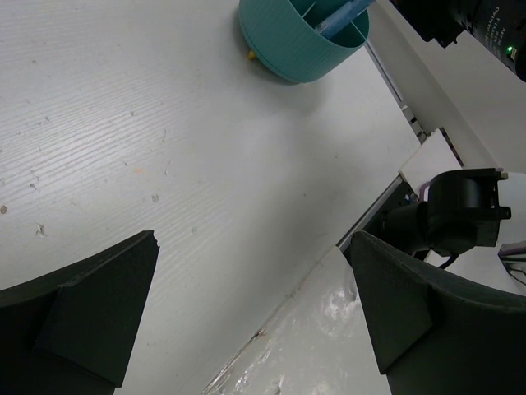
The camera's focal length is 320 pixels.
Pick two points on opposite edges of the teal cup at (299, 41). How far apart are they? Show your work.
True size ≈ 14.1 cm
Edges: (246, 41), (365, 41)
Size in the image = 365 − 246 = 119 px
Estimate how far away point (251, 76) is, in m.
0.39
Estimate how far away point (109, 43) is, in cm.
30.3
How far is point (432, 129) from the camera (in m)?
0.64
